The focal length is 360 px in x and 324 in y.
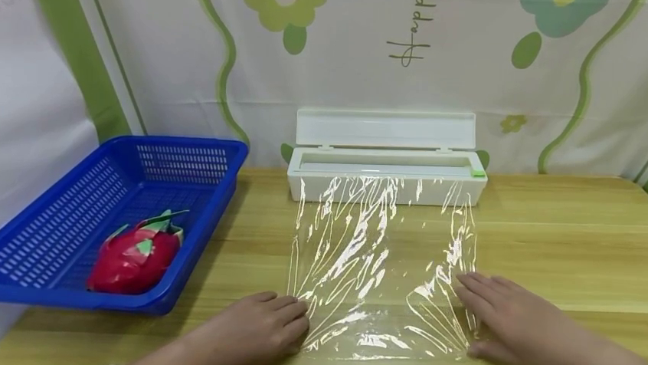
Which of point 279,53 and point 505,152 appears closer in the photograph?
point 279,53

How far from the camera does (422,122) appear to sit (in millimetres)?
655

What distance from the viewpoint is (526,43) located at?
0.538 m

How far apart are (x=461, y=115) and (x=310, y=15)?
335 mm

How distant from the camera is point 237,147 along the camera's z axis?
2.084 ft

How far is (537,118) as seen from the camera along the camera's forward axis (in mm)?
643

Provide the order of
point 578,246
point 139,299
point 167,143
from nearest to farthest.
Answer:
point 139,299, point 578,246, point 167,143

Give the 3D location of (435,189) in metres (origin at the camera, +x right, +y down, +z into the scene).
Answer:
(0.186, 0.012, 0.584)

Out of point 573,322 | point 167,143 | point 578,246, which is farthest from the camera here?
point 167,143

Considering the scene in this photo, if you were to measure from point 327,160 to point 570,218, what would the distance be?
445 millimetres

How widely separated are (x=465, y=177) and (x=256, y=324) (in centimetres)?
40.9

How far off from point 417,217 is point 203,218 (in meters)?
0.322

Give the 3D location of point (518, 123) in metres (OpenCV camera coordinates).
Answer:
(0.370, -0.125, 0.651)

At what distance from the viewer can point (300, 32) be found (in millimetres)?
569

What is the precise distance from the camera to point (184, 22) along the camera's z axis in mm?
573

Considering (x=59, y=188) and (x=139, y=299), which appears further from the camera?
(x=59, y=188)

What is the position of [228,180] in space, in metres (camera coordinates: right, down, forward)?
(-0.153, -0.005, 0.581)

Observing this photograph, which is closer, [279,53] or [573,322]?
[573,322]

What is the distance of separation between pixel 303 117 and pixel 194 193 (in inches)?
10.29

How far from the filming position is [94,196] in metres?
0.622

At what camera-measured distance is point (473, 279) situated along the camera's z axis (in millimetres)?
471

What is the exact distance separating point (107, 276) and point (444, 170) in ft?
1.758

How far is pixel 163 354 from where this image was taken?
0.367 m
